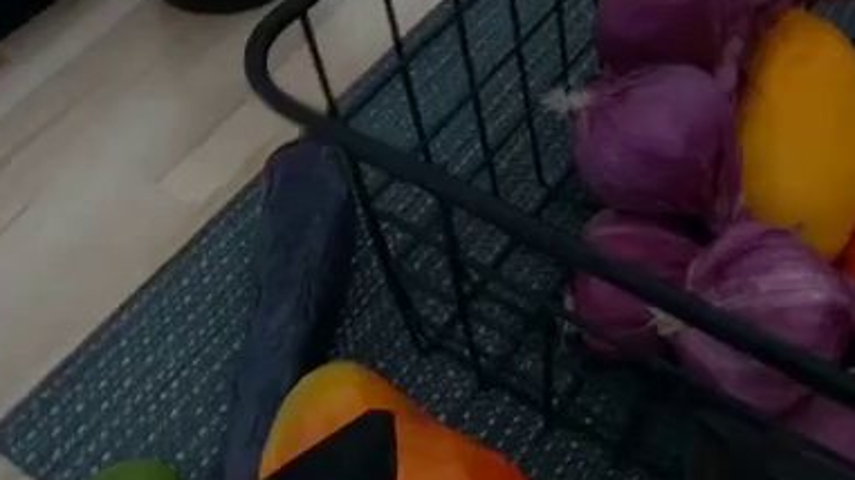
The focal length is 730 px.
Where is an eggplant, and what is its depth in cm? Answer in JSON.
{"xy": [301, 263], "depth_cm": 23.7}
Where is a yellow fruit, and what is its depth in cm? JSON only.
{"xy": [808, 99], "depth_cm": 24.4}
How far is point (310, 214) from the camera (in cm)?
24.4
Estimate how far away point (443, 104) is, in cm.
32.0
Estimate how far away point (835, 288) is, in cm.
18.2
